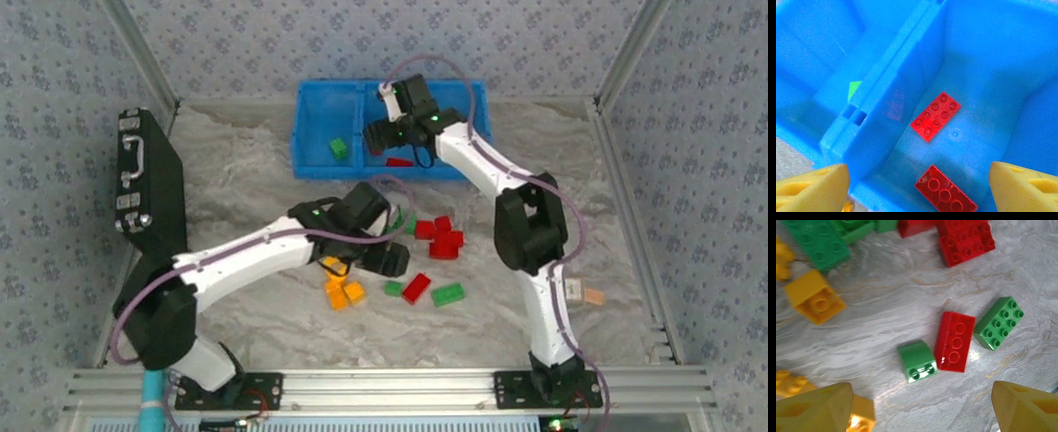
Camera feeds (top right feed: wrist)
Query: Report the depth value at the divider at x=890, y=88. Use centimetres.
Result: about 14.4 centimetres
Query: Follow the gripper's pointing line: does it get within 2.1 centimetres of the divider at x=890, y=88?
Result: no
